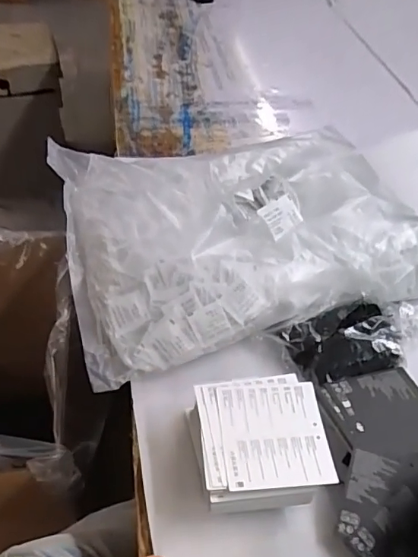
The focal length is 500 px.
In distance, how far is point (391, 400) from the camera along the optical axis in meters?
0.48

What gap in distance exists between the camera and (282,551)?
0.41m

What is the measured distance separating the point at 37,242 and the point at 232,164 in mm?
442

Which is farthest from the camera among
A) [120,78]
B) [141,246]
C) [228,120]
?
[120,78]

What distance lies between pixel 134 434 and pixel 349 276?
0.982ft

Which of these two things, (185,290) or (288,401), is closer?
(288,401)

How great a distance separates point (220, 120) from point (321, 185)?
34.2cm

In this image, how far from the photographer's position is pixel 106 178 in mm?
661

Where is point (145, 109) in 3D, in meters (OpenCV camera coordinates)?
(-0.123, -0.315, 1.025)

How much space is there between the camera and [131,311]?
1.740 ft

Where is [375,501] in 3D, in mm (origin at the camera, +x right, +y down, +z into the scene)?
(146, 195, 411)

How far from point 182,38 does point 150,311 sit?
100.6 centimetres

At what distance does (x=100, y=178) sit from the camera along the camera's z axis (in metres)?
0.67

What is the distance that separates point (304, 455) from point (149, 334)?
8.15 inches

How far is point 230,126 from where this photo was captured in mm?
975

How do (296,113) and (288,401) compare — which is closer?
(288,401)

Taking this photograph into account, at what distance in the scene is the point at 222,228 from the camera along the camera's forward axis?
1.925 ft

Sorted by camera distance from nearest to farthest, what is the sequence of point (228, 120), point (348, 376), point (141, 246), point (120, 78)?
1. point (348, 376)
2. point (141, 246)
3. point (228, 120)
4. point (120, 78)

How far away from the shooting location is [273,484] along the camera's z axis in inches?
14.92

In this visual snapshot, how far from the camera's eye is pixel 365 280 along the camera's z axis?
1.920 ft

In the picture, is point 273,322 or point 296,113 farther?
point 296,113

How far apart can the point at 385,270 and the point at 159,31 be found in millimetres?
1002

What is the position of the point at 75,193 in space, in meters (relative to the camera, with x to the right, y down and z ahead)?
(-0.171, -0.104, 0.662)
